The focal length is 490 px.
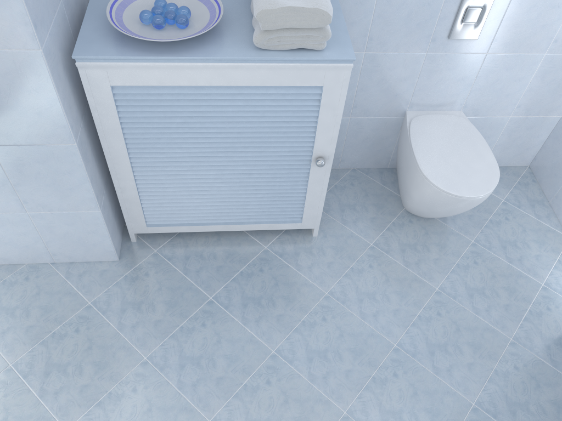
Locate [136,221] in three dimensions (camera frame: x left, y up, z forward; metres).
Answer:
(0.59, -0.05, 1.99)

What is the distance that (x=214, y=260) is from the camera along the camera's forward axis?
206 centimetres

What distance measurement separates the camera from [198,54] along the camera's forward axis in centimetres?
141

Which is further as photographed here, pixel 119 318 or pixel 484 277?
pixel 484 277

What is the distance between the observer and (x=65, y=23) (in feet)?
4.70

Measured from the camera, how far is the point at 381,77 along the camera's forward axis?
2.02 metres

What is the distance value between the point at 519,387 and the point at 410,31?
140 cm

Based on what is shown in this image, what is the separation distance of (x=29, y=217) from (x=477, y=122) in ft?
6.37

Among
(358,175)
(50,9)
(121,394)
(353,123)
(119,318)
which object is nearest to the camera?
(50,9)

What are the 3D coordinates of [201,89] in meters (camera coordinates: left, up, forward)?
(0.25, 0.38, 1.51)

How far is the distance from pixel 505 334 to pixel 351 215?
2.64 ft

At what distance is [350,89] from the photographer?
2.06 meters

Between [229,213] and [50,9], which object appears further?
[229,213]

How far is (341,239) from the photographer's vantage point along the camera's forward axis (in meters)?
2.17

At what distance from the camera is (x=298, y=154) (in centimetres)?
176

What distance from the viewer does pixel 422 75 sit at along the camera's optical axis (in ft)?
6.67

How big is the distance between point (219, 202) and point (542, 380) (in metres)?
1.40

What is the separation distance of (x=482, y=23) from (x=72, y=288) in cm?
190

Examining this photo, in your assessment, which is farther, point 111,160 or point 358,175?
point 358,175

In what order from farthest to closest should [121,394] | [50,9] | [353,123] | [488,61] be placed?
[353,123]
[488,61]
[121,394]
[50,9]

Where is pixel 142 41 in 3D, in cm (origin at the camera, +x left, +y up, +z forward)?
(41, 50, 144)

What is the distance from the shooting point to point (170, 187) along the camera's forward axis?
1.85 metres

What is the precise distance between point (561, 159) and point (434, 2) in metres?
1.05
